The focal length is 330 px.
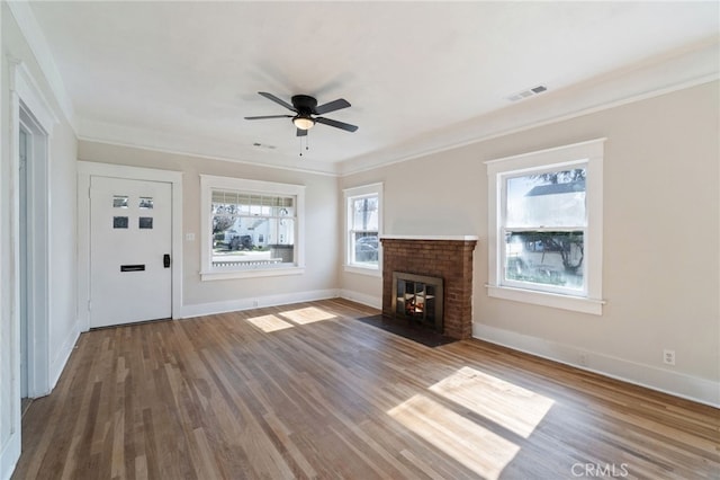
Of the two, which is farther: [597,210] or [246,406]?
[597,210]

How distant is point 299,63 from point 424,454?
121 inches

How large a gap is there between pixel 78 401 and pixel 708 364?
16.5 feet

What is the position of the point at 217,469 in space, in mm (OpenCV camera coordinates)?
(-815, 1312, 1898)

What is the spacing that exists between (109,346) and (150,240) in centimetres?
161

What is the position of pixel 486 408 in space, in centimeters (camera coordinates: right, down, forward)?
(98, 131, 257)

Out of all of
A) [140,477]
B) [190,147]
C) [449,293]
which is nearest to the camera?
[140,477]

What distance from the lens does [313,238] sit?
6602 millimetres

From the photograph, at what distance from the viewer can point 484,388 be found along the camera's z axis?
291cm

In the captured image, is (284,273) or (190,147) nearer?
(190,147)

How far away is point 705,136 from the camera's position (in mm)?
2648

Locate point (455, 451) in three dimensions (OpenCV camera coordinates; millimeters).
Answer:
(593, 1317, 2068)

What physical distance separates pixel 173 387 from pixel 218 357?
0.70 metres

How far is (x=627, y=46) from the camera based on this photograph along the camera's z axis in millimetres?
2607

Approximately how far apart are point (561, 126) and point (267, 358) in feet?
13.1

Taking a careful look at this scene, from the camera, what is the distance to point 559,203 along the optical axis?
358cm

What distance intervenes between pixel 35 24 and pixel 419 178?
4326 millimetres

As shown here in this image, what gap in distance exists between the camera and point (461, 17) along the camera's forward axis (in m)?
2.27

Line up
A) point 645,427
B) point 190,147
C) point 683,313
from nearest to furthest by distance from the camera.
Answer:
point 645,427, point 683,313, point 190,147

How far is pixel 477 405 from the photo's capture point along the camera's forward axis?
2.62 meters

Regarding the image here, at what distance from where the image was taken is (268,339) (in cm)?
421

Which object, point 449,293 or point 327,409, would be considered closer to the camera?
point 327,409

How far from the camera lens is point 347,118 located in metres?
4.26
